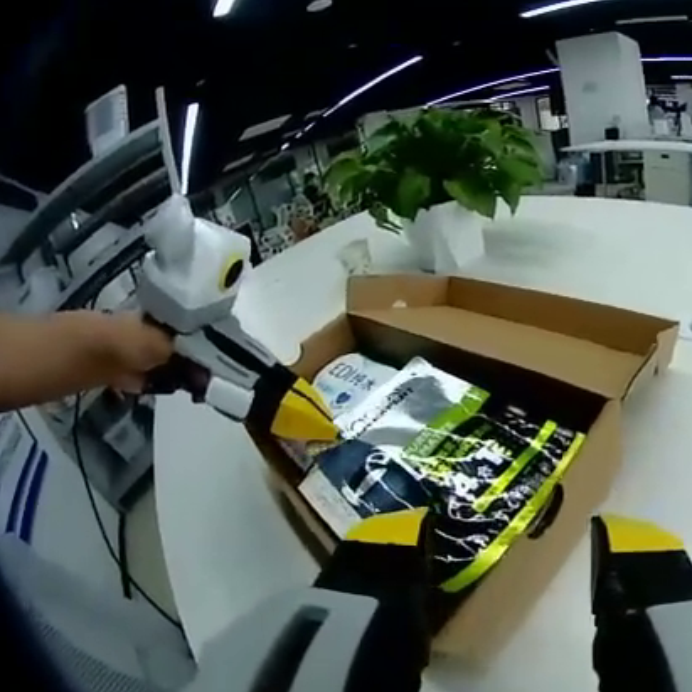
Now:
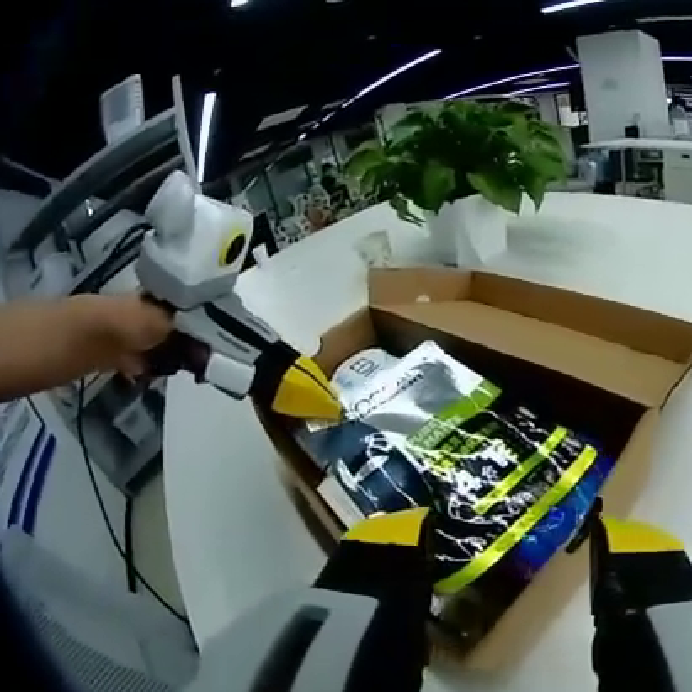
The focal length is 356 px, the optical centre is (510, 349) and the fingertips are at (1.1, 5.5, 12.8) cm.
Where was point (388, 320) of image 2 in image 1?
[366, 326]
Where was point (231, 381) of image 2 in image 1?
[230, 404]
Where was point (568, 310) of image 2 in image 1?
[540, 311]
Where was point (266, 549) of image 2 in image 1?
[262, 559]
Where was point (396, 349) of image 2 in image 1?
[375, 354]
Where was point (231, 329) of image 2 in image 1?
[230, 352]
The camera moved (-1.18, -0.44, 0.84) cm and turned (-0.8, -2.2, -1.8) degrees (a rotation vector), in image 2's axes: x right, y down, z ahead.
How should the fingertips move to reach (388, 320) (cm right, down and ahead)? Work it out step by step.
Same point in image 1: (366, 326)
Lens distortion: small
Corrected for the turn = (366, 326) rotated by (0.8, 2.2, 1.8) degrees = (382, 317)
Shift in x = 382 - 388 = -6 px, too small to triangulate
Depth ≈ 32.7 cm
Right of the camera ≈ -11.8 cm
Down from the camera ≈ -2.8 cm
From the fingertips = (right, down, depth) - fingertips = (-11.8, -2.8, 32.7) - (1.1, 5.5, 12.8) = (-12.9, -8.3, 19.9) cm
Would closing now pinch that exact spot? no
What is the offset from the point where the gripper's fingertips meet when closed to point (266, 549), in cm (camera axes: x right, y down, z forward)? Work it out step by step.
Same point in image 1: (262, 559)
Lens distortion: too large to triangulate
Depth ≈ 21.4 cm
Right of the camera ≈ -20.8 cm
Down from the camera ≈ 17.1 cm
From the fingertips = (right, down, depth) - fingertips = (-20.8, 17.1, 21.4) - (1.1, 5.5, 12.8) = (-21.9, 11.6, 8.6) cm
Would closing now pinch that exact spot? no
